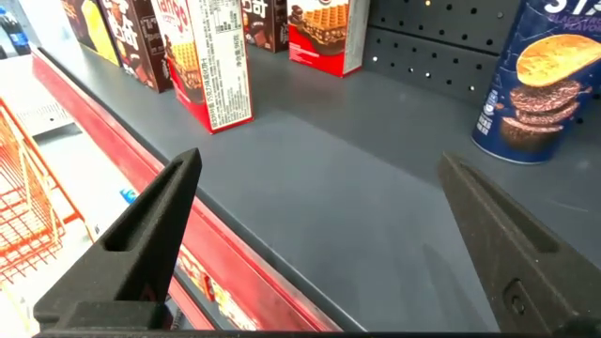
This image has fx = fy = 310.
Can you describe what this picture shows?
A black two-fingered gripper reaches over a mostly empty grey store shelf, with snack boxes toward the back left and a blue canister on the right.
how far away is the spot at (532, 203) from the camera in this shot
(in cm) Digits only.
25.6
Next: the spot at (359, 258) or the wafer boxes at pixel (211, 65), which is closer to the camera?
spot at (359, 258)
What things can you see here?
There are several snack boxes, a dark blue canister, a grey shelf with a red front edge, an orange-red wire basket and two black gripper fingers.
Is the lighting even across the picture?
No, the left side is very bright and washed out, while the shelf is more moderately lit.
